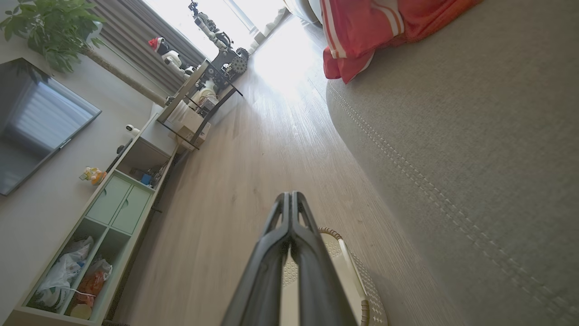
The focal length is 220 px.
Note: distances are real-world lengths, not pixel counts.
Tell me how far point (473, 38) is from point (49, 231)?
2262 mm

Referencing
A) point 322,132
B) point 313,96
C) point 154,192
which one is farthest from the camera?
point 154,192

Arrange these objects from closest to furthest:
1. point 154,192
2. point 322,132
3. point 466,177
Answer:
1. point 466,177
2. point 322,132
3. point 154,192

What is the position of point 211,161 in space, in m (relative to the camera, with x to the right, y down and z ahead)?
(-0.630, -0.008, 1.842)

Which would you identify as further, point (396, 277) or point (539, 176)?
point (396, 277)

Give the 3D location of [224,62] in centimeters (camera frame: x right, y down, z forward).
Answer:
(-90.8, -141.6, 318.7)

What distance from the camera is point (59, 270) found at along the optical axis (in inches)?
45.80

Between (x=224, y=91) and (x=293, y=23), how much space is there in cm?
137.9

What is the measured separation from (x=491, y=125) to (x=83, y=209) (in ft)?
6.177

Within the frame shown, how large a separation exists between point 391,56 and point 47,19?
3864 mm

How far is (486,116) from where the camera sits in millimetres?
167

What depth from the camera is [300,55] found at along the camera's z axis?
5.867 ft

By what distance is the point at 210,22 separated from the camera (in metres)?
2.949

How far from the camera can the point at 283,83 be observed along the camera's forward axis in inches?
66.46

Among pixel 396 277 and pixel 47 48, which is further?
pixel 47 48

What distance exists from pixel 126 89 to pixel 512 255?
12.068ft

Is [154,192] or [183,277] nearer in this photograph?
[183,277]

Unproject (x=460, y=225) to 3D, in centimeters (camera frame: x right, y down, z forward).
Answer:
(13.1, 4.8, 16.9)

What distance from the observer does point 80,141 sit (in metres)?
2.005

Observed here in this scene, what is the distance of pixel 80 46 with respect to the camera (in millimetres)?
2598

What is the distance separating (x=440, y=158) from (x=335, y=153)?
648mm

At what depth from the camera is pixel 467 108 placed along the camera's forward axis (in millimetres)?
180

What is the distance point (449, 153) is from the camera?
18.3 centimetres
